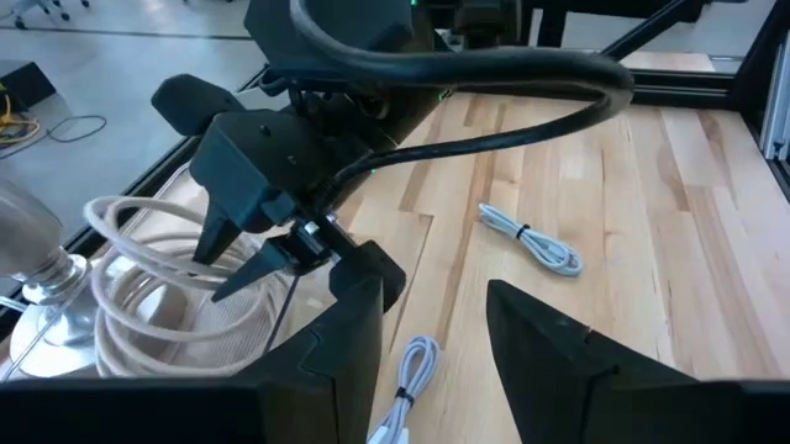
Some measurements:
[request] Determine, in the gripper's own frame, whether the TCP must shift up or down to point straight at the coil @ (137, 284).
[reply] down
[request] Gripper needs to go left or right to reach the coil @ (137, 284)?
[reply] left
